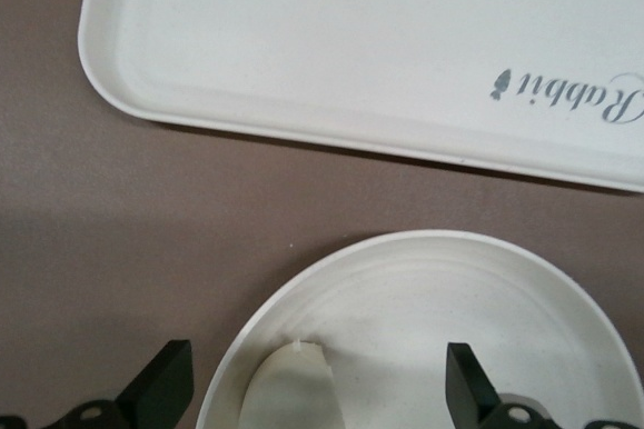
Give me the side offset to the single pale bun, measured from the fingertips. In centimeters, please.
left by 1 cm
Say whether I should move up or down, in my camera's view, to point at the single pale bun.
down
